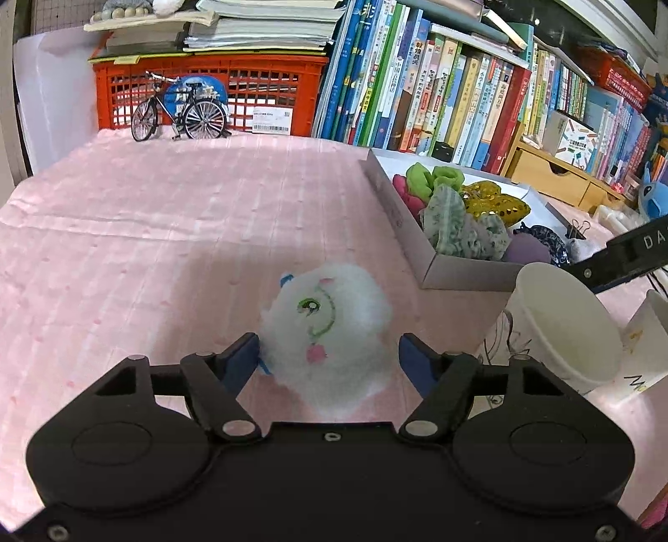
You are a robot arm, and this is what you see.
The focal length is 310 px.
> How much distance lies between the model bicycle at 180,113 and the red crate at 209,79, point to point? Reply in plain English.
Roughly 0.066m.
> Could you estimate how far the model bicycle at 180,113 is from the camera? Reply in plain English.
The depth is 0.385m.
> If I'm looking through this camera, how far away is the surface at 294,340? Reply in plain English.
Close to 0.144m.
> Find the distance between the fluffy white plush toy at 326,329 and the camera. Reply in plain English.
The camera is 0.151m from the fluffy white plush toy at 326,329.
